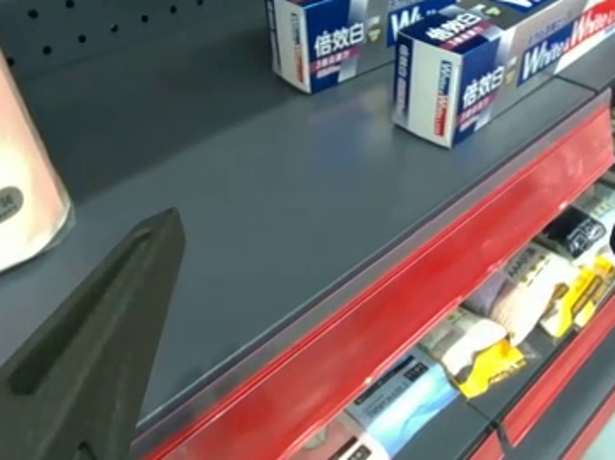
### How far is the shelf at column 324, row 226 away from the spot at column 434, row 450 (cm)? Reply in plain English.
The actual distance between the shelf at column 324, row 226 and the spot at column 434, row 450 is close to 43.5 cm.

### Tell me the distance between the camera and the shelf at column 324, row 226. (in cm) Reply in plain English.
In camera coordinates, the shelf at column 324, row 226 has a depth of 27.3 cm.

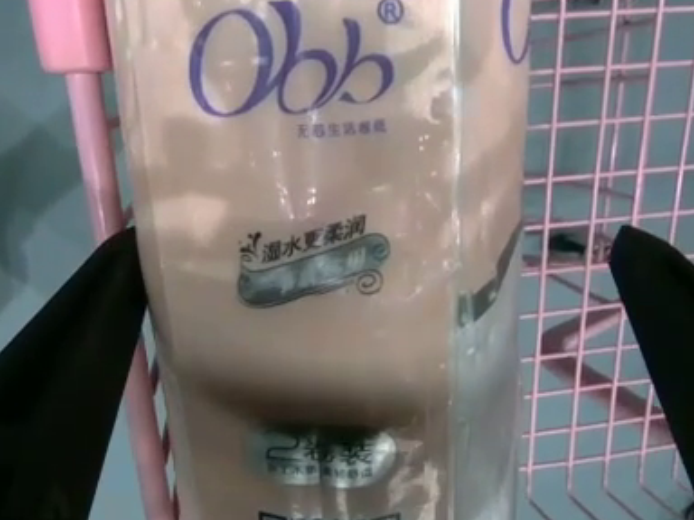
### How far is the tall beige wrapped pack at column 320, row 269 away from the spot at column 125, row 307 (cm)? Reply in plain English.
The actual distance between the tall beige wrapped pack at column 320, row 269 and the spot at column 125, row 307 is close to 3.9 cm.

### Tell me the distance between the camera and the tall beige wrapped pack at column 320, row 269. (in cm) Reply in plain English.
In camera coordinates, the tall beige wrapped pack at column 320, row 269 has a depth of 9.8 cm.

